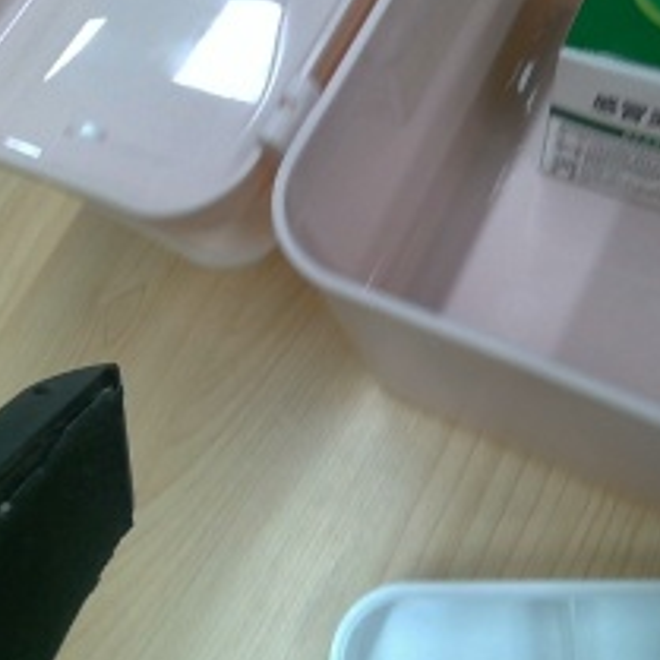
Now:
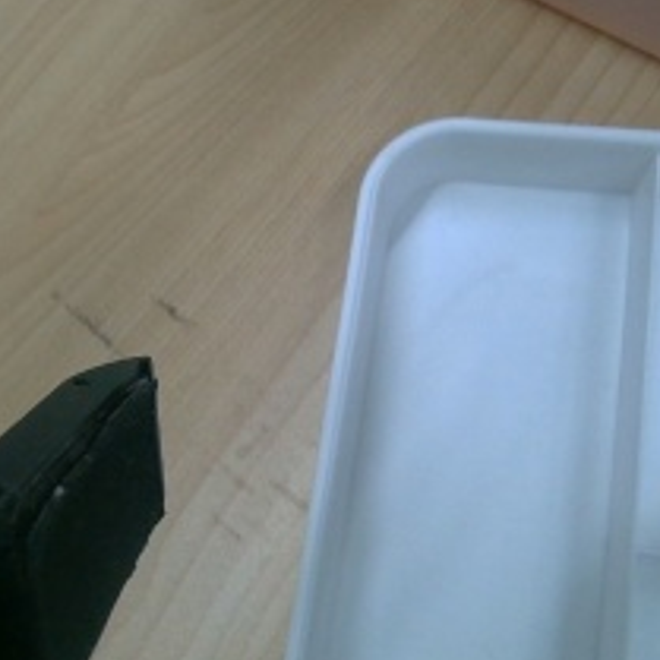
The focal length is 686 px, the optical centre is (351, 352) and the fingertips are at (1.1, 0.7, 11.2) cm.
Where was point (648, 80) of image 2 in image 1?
[555, 482]
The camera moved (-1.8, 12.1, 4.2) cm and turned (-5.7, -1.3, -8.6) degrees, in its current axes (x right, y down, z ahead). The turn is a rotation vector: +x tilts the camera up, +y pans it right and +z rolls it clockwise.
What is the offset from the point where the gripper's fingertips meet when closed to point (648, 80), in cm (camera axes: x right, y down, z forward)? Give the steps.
Match in image 1: (555, 482)
Lens distortion: small
Corrected for the turn = (555, 482) rotated by (5.7, 1.3, 8.6) degrees = (552, 443)
Shift in y = 443 − 80 = 363 px
Pixels from centre = 443 − 352 = 91 px
Depth = (focal length × move down − pixels from centre × move ahead) ÷ shift = (686 × 12.1 − 91 × 4.2) ÷ 363 = (8300.6 − 382.2) ÷ 363 = 7918.4 ÷ 363 = 21.8 cm
Right of the camera ≈ 9.6 cm
Down from the camera ≈ -8.7 cm
Offset = (right, down, depth) − fingertips = (9.6, -8.7, 21.8) − (1.1, 0.7, 11.2) = (8.5, -9.4, 10.6) cm
Between the fingers? no
